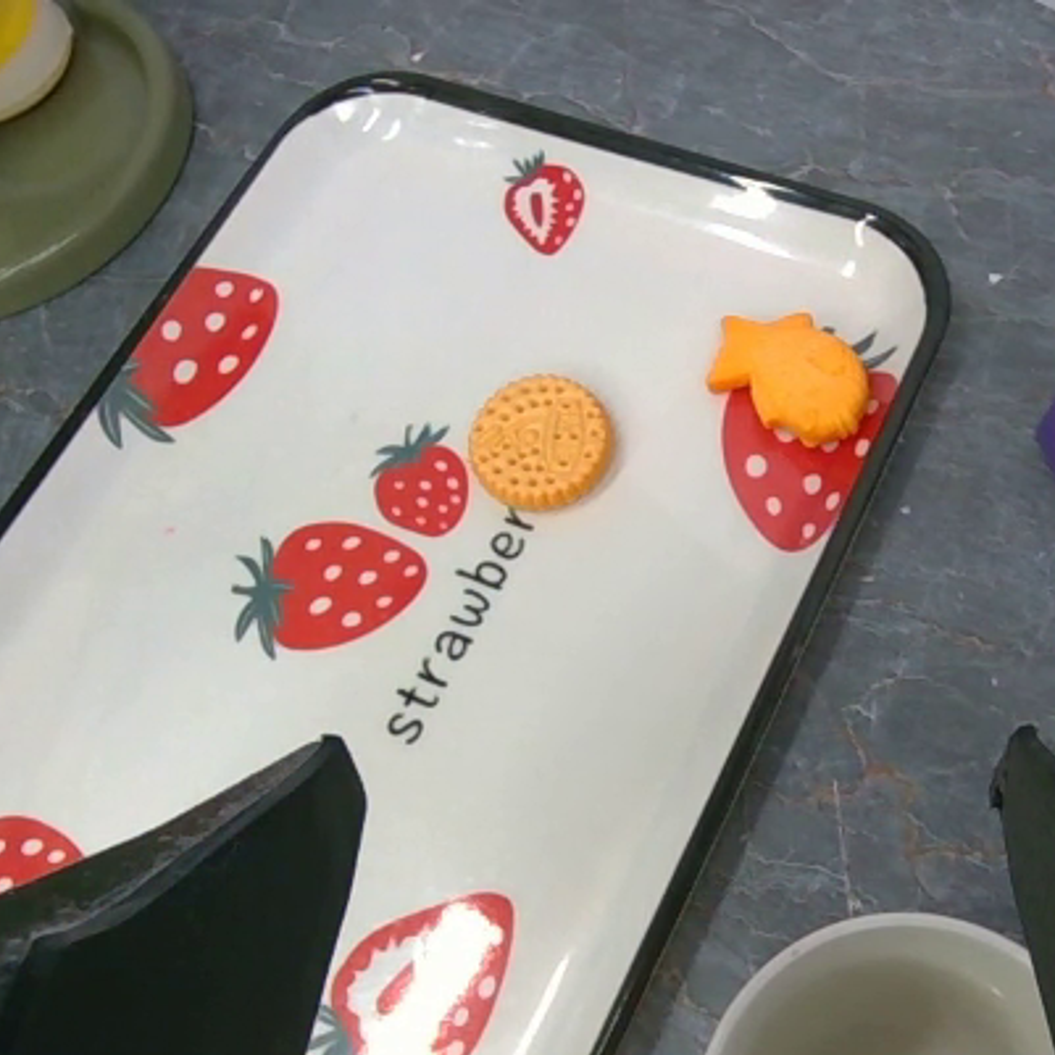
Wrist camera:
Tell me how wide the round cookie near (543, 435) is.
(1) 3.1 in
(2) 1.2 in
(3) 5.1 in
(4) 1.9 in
(4)
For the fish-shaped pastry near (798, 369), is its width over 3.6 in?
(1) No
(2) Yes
(1)
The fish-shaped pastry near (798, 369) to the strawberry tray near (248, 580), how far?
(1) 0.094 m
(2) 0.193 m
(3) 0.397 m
(2)
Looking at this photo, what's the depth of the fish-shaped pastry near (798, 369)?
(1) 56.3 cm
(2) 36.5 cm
(2)
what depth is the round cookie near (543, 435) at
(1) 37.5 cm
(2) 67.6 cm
(1)
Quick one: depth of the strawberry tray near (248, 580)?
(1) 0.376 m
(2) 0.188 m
(1)
